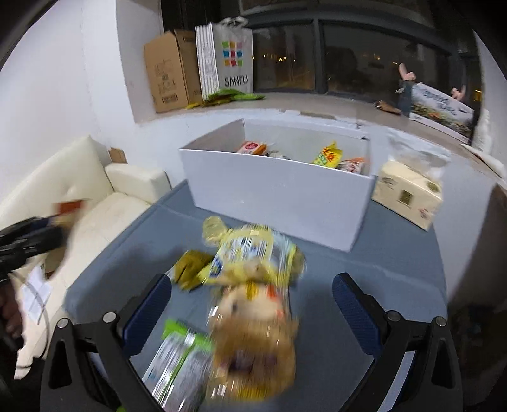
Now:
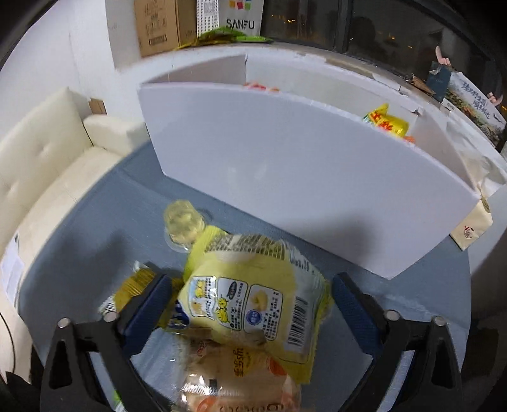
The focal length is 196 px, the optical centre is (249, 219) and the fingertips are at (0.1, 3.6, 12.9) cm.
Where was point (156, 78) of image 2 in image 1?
[189, 143]
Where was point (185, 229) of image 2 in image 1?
[215, 232]
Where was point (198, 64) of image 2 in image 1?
[212, 131]
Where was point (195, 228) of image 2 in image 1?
[221, 233]
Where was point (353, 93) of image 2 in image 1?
[316, 136]
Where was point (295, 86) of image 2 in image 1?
[278, 138]
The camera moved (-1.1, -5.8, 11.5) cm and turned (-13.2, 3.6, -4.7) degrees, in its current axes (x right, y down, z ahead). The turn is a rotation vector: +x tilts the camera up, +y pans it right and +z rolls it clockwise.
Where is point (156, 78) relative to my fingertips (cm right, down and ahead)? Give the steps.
Match in image 1: (189, 143)
Lens distortion: too large to triangulate
Estimated depth ≈ 14.3 cm
Right of the camera ≈ -9.5 cm
Down from the camera ≈ -14.4 cm
From the fingertips = (right, down, depth) - fingertips = (-9.5, -14.4, 14.3) - (0.1, 3.6, 12.9) = (-9.6, -18.0, 1.4) cm
Would closing now pinch that exact spot? no
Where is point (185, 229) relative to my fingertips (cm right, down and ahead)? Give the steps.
Match in image 1: (215, 232)
Lens distortion: small
With the camera's turn undone = (215, 232) rotated by (13.2, -3.6, 4.7) degrees = (202, 183)
Parallax in y = 183 - 229 = -46 px
Pixels from centre = 183 - 219 = -36 px
Depth = (focal length · move down - pixels from centre · move ahead) / parallax = (196 · (-5.8) - (-36) · 11.5) / (-46) = (-1136.8 - (-414)) / (-46) = -722.8 / (-46) = 15.7 cm
Right of the camera ≈ -5.4 cm
Down from the camera ≈ 0.9 cm
From the fingertips = (right, down, depth) - fingertips = (-5.4, 0.9, 15.7) - (0.1, 3.6, 12.9) = (-5.5, -2.7, 2.8) cm
Would closing now pinch that exact spot? no
